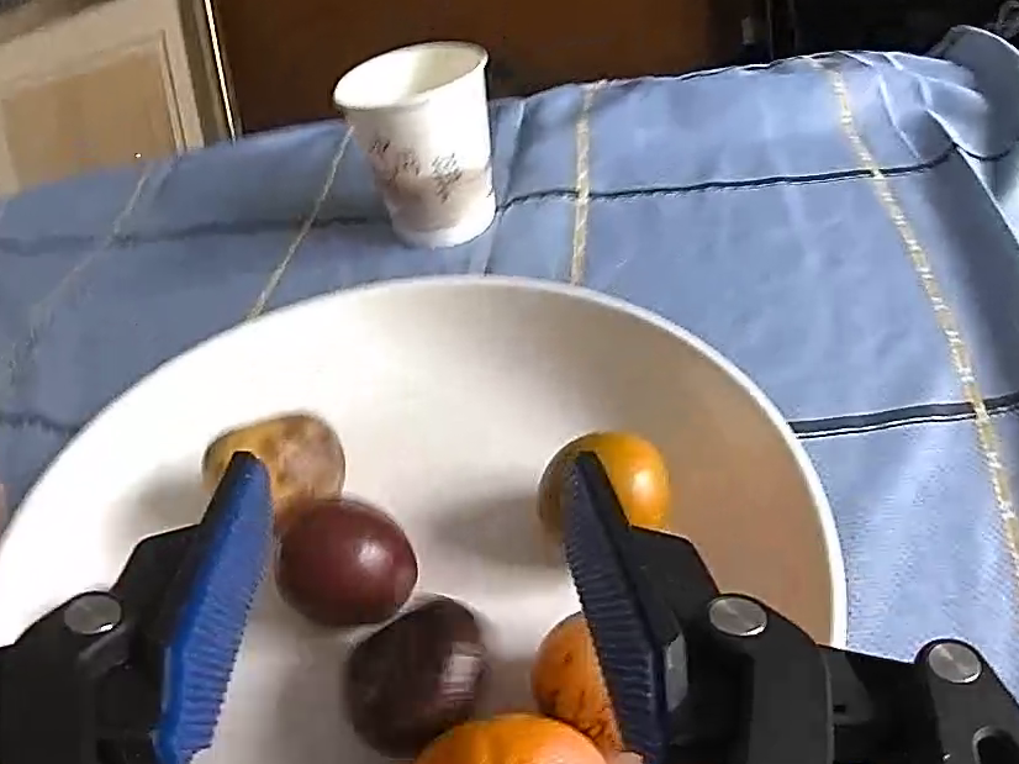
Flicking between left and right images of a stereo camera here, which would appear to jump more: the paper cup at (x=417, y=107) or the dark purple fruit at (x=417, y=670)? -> the dark purple fruit
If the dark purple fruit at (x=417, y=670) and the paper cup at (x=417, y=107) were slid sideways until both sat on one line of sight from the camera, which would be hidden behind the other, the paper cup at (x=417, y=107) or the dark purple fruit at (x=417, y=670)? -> the paper cup
